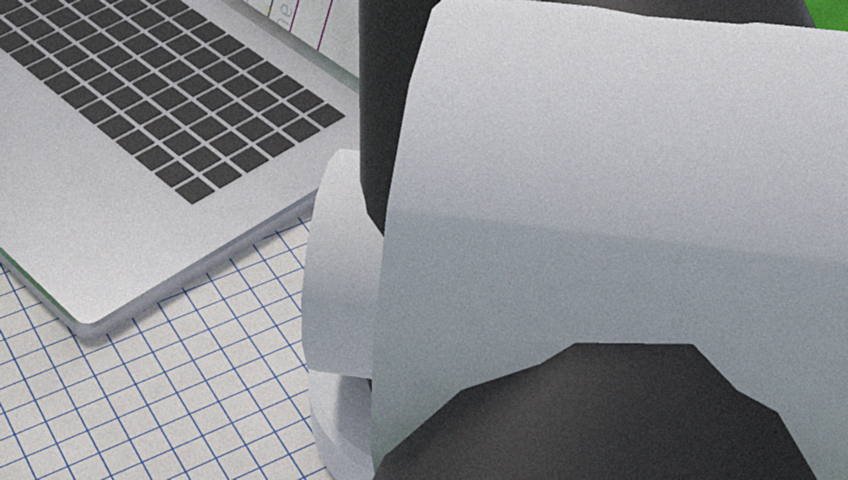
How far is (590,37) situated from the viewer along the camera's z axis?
0.244 meters

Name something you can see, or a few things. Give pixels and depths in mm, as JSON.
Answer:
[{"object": "laptop", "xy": [162, 139], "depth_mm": 816}]

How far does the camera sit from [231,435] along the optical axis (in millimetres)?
677

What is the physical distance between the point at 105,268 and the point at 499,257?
21.51 inches

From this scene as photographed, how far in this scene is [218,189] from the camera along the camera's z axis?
785mm

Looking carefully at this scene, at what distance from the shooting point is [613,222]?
223mm

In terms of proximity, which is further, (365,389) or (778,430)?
(365,389)

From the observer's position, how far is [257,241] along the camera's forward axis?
0.770 metres

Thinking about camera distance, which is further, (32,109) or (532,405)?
(32,109)

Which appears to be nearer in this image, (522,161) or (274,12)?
(522,161)

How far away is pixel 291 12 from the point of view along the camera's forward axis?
873 mm

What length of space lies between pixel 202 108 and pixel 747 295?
0.648 metres

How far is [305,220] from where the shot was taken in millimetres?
785

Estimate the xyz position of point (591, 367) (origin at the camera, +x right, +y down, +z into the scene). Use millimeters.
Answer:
(26, 20, 222)

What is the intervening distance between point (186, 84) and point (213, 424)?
0.826 feet

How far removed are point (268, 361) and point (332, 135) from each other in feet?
0.538

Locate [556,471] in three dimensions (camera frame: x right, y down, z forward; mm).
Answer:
(20, 35, 214)

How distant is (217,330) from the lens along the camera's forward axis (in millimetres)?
726
